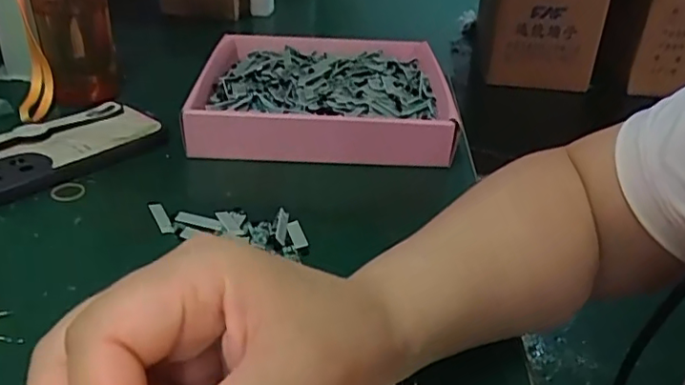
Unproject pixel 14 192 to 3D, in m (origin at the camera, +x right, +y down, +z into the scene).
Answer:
(-0.222, 0.000, 0.401)

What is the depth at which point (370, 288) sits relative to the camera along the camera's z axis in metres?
0.202

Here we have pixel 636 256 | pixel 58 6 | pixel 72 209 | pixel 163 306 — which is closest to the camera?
pixel 163 306

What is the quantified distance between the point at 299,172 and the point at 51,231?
0.179 metres

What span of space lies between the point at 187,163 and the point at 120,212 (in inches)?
3.19

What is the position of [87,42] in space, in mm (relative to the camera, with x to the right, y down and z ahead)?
(-263, -155, 610)

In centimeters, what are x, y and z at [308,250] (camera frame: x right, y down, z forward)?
(-2.1, 3.6, 36.7)

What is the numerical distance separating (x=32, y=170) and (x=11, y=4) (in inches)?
7.46

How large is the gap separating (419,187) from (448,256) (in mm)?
224

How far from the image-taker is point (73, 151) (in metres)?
0.451

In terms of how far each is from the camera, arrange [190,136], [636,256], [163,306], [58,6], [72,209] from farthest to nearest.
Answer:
[58,6] → [190,136] → [72,209] → [636,256] → [163,306]

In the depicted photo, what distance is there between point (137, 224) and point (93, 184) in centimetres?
6.5

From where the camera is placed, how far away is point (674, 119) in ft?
0.928

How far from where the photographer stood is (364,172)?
47.2cm

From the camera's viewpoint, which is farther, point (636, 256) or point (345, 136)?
point (345, 136)

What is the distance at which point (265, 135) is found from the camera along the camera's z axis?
1.488ft

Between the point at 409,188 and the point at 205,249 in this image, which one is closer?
the point at 205,249

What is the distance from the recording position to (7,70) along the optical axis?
61.9 centimetres

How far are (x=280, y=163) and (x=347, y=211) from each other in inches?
2.66

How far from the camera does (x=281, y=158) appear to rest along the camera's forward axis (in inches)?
18.60

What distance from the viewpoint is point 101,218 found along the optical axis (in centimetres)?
39.4

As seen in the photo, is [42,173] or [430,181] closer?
[42,173]

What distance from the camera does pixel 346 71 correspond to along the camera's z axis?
0.606m
